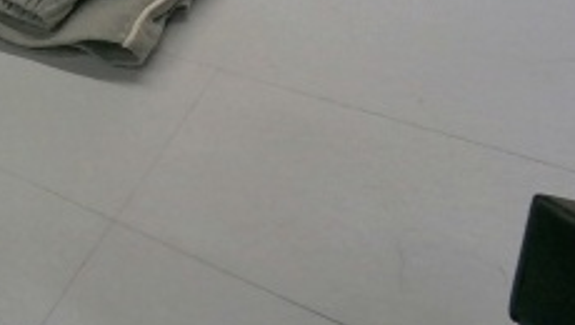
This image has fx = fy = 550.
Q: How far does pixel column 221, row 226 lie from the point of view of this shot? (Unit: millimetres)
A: Pixel column 221, row 226 appears at a camera distance of 215 mm.
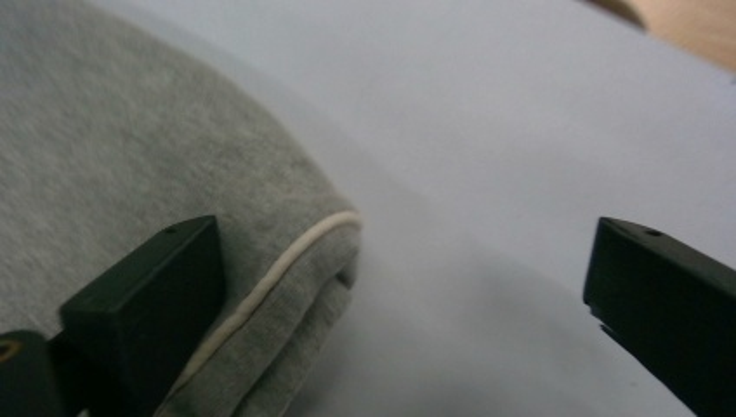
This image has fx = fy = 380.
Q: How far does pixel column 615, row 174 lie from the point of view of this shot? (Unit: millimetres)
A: Pixel column 615, row 174 appears at a camera distance of 131 mm.
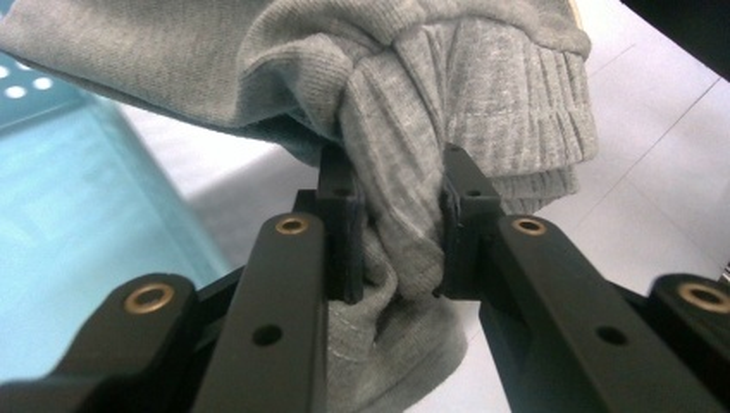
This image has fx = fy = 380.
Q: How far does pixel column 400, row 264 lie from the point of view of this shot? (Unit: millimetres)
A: Pixel column 400, row 264 appears at a camera distance of 95 mm.
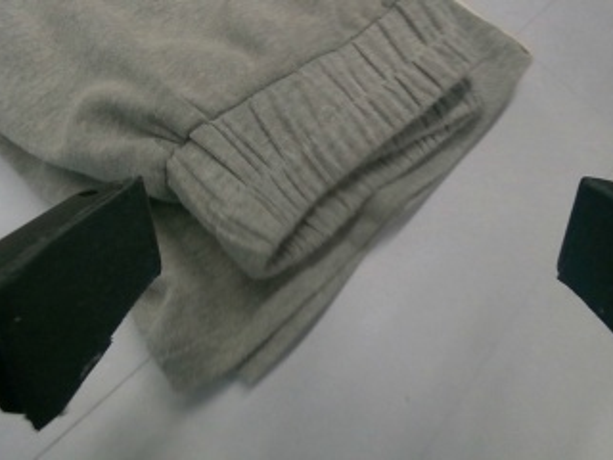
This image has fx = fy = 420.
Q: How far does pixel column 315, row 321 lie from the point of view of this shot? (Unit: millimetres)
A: Pixel column 315, row 321 appears at a camera distance of 158 mm.
